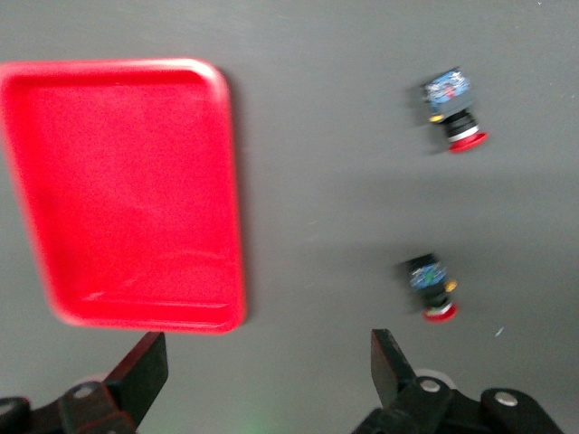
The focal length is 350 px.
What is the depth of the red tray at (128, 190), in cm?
44.2
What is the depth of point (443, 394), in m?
0.101
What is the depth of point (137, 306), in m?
0.487
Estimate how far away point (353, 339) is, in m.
0.470
